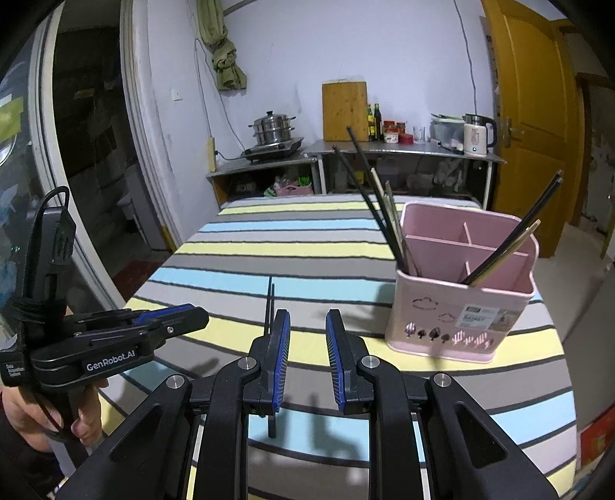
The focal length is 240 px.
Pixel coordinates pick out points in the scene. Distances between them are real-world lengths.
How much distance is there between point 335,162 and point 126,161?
2585 mm

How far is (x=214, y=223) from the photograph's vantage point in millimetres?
620

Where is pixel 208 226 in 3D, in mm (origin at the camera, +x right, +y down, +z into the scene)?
(-264, -86, 609)

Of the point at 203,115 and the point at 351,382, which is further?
the point at 203,115

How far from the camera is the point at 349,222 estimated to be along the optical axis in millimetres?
510

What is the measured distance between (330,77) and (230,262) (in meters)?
1.506

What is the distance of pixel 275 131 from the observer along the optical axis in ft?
4.207

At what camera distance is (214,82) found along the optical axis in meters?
1.255

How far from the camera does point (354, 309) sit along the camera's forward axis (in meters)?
0.304

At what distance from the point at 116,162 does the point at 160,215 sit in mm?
2049

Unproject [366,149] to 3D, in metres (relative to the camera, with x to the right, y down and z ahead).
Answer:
(0.330, -0.582, 1.146)

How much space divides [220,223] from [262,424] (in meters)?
0.530

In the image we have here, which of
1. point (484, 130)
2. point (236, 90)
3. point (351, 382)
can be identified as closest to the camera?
point (351, 382)

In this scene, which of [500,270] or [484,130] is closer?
[500,270]

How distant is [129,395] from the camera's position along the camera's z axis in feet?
0.696

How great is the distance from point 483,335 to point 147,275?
222.2 cm

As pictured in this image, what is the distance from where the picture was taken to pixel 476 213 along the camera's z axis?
0.673 feet

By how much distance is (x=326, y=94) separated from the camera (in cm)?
131.6

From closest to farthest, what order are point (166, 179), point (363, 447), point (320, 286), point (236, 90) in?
point (363, 447), point (320, 286), point (166, 179), point (236, 90)

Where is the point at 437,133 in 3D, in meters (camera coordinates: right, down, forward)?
(0.842, -0.791, 1.175)

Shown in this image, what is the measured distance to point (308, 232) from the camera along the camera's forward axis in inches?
19.35

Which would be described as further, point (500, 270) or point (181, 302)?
point (181, 302)
